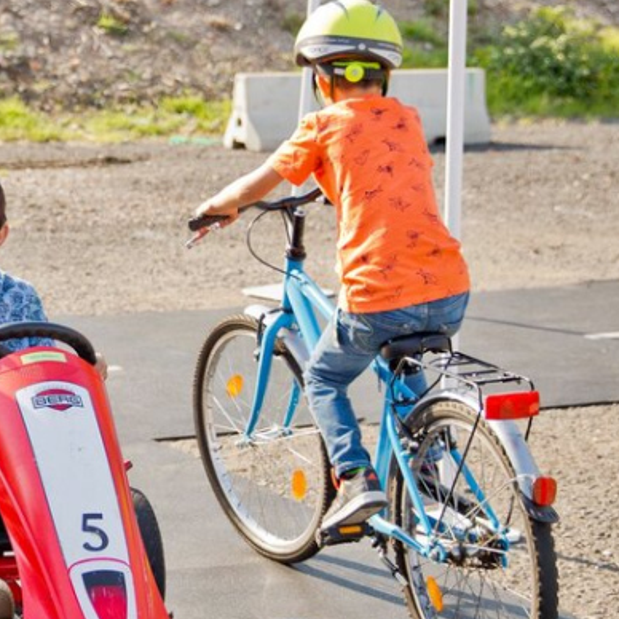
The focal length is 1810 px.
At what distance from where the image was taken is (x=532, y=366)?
8.61m

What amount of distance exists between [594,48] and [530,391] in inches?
620

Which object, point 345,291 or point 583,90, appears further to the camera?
point 583,90

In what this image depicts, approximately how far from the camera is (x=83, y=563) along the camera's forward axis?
12.4 feet

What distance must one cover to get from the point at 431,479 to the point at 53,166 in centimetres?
974

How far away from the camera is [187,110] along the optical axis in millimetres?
17167

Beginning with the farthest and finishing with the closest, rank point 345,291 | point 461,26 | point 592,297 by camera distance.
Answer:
point 592,297 → point 461,26 → point 345,291

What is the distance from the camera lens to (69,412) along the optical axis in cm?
398

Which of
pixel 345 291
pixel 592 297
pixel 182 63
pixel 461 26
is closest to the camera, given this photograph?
pixel 345 291

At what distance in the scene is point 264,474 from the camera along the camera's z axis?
6.08m

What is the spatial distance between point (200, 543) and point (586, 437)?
2089mm

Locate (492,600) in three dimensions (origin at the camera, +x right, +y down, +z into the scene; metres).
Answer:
(0.50, 0.79, 4.96)

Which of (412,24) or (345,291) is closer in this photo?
(345,291)

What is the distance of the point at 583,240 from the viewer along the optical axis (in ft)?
39.9

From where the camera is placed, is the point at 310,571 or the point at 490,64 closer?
the point at 310,571

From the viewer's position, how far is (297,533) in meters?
5.84

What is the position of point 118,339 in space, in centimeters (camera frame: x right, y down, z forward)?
(-94, 14, 884)

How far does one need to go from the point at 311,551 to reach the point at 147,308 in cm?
406

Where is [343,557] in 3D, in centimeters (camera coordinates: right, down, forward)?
(11, 82, 598)

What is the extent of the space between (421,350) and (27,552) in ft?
5.08

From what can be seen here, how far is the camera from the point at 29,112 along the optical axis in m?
16.4

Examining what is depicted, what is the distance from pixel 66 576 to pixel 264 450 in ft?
7.73

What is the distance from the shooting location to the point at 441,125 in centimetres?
1568
